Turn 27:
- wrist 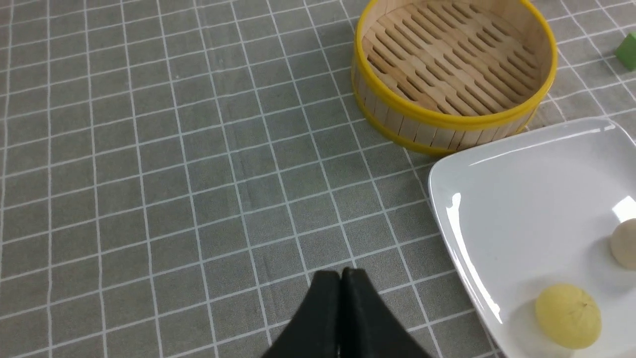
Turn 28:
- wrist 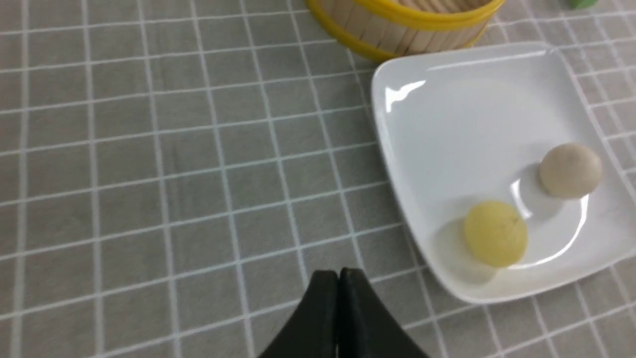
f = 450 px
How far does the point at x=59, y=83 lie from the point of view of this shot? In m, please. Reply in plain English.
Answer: Around 0.38 metres.
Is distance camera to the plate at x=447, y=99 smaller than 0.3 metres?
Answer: no
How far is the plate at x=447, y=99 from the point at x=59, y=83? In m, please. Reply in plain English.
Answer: My estimate is 0.35 metres.
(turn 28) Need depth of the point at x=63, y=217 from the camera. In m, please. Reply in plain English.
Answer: That's 0.34 metres.
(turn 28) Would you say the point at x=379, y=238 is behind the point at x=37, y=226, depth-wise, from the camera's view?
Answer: yes
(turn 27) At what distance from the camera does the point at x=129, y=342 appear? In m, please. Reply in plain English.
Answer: 0.42 metres.
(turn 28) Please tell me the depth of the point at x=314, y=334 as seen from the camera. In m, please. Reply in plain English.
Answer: 0.08 metres, roughly.
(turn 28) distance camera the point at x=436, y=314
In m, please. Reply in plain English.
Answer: The point at x=436, y=314 sits about 0.37 metres away.
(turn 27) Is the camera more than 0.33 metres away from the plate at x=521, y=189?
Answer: yes
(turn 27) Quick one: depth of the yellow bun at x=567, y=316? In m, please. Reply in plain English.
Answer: The yellow bun at x=567, y=316 sits about 0.37 metres away.
